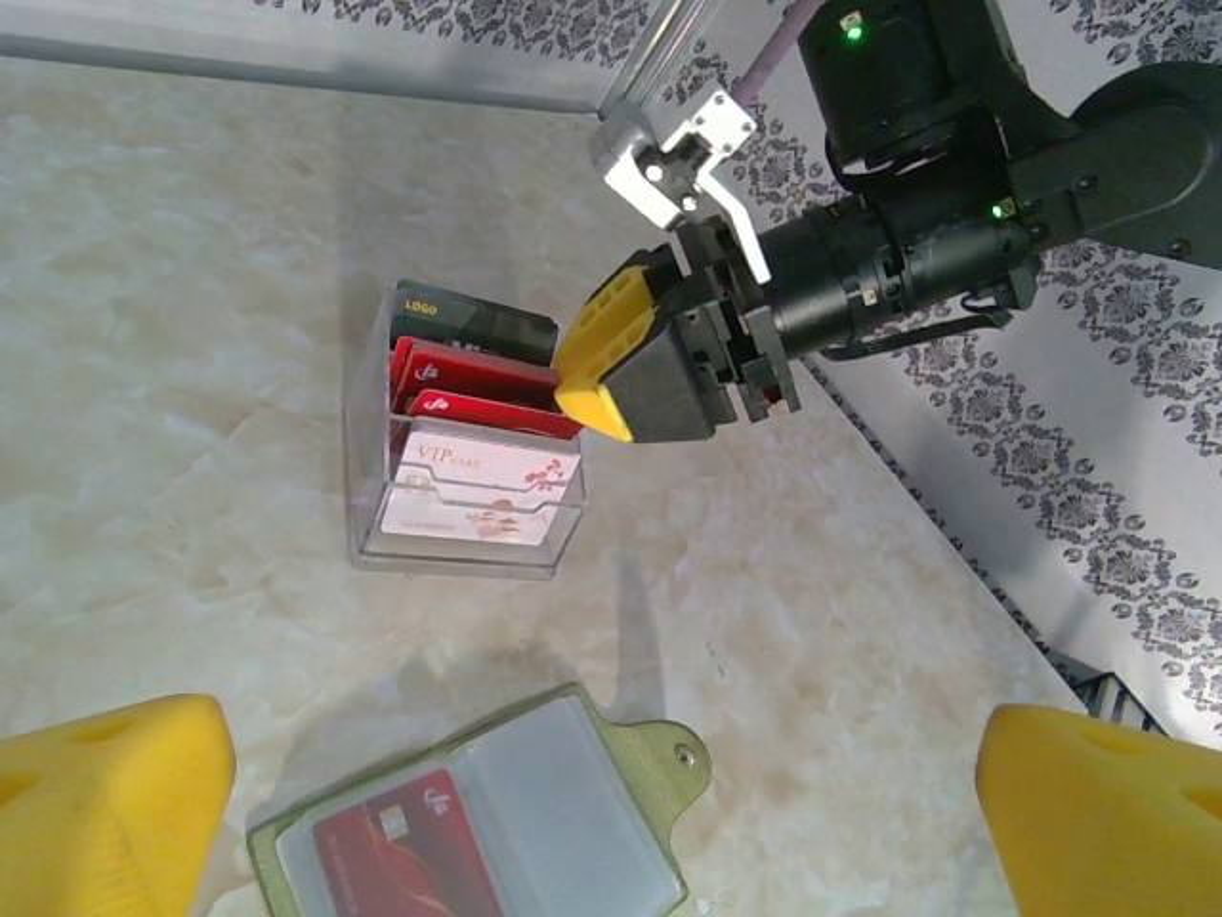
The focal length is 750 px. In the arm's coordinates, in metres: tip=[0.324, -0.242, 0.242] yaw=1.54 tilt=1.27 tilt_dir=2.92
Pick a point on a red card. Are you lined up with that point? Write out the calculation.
Red card: at (392, 841)
Where the gripper would land, going straight down: below the image
Offset right in the image ~ 0.040 m
Offset up in the image ~ 0.048 m
Image right, in the arm's axes = (cos(yaw), sin(yaw)) = (cos(1.54), sin(1.54)) = (0.031, 1.000)
Image up, in the arm's axes = (-sin(yaw), cos(yaw)) = (-1.000, 0.031)
Move = offset right * image right + offset up * image up = 0.040 * (0.031, 1.000) + 0.048 * (-1.000, 0.031) = (-0.047, 0.041) m
New position = tip + move = (0.324, -0.242) + (-0.047, 0.041) = (0.277, -0.201) m
Length of the move = sqrt((-0.047)**2 + 0.041**2) = 0.062 m
Lined up (within 0.02 m)? 0.062 >= 0.02, so no
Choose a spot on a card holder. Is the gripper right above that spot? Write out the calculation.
Card holder: at (518, 812)
Where the gripper would land, going straight down: below the image
Offset right in the image ~ 0.089 m
Offset up in the image ~ 0.068 m
Image right, in the arm's axes = (cos(yaw), sin(yaw)) = (cos(1.54), sin(1.54)) = (0.031, 1.000)
Image up, in the arm's axes = (-sin(yaw), cos(yaw)) = (-1.000, 0.031)
Move = offset right * image right + offset up * image up = 0.089 * (0.031, 1.000) + 0.068 * (-1.000, 0.031) = (-0.065, 0.091) m
New position = tip + move = (0.324, -0.242) + (-0.065, 0.091) = (0.259, -0.151) m
Length of the move = sqrt((-0.065)**2 + 0.091**2) = 0.112 m
Lined up (within 0.02 m)? 0.112 >= 0.02, so no
